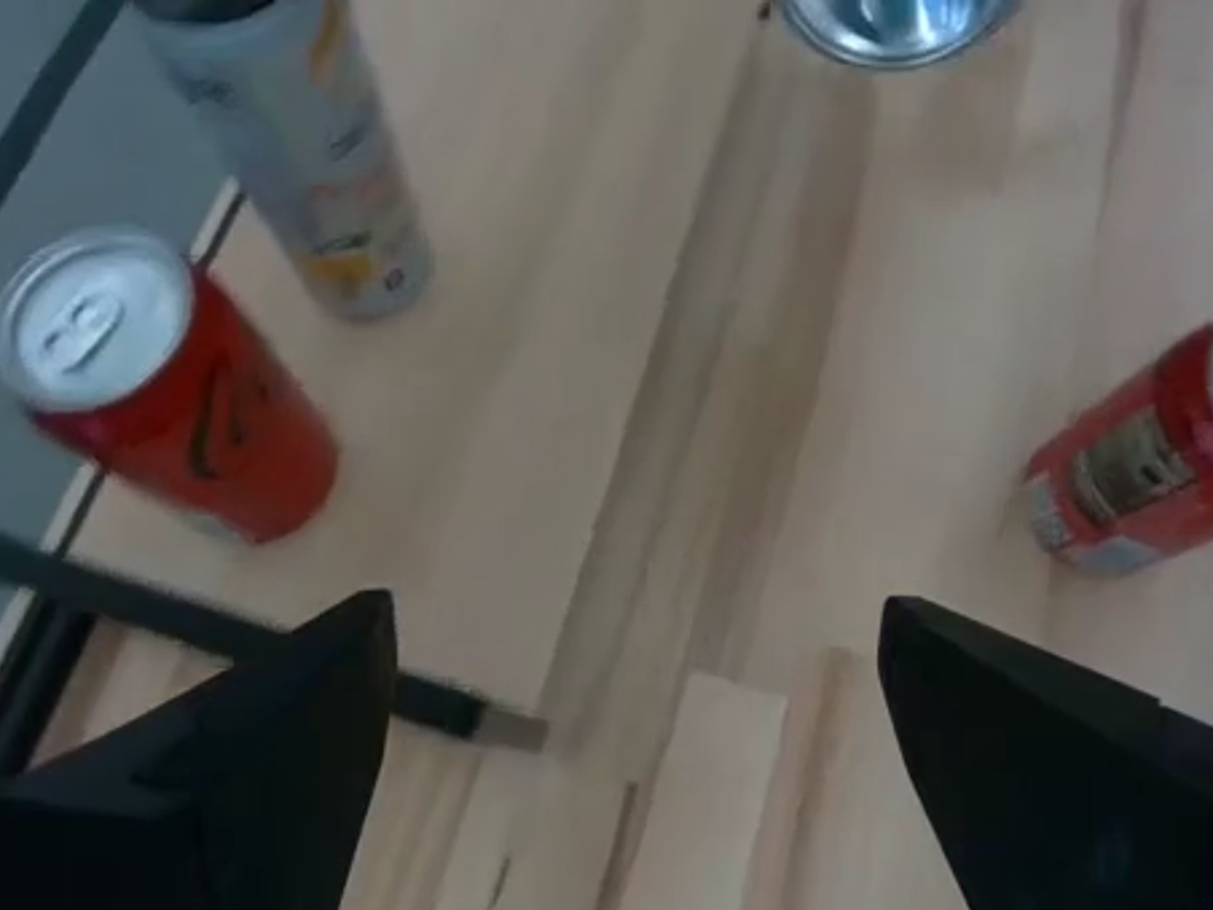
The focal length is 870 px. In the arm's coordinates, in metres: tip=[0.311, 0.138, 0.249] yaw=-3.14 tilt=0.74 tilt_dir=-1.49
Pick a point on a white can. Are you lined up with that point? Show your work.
White can: pixel (264, 57)
Where the gripper would land if lowered vertically: (656, 785)
Offset right in the image ≈ -0.101 m
Offset up in the image ≈ 0.171 m
Image right, in the arm's axes = (cos(yaw), sin(yaw)) = (cos(-3.14), sin(-3.14)) = (-1.000, -0.002)
Image up, in the arm's axes = (-sin(yaw), cos(yaw)) = (0.002, -1.000)
Move = offset right × image right + offset up × image up = -0.101 × (-1.000, -0.002) + 0.171 × (0.002, -1.000) = (0.101, -0.171) m
Target = tip + move = (0.311, 0.138) + (0.101, -0.171) = (0.412, -0.033) m
Length of the move = √(0.101² + (-0.171)²) = 0.199 m
Lined up (within 0.02 m)? 0.199 ≥ 0.02, so no
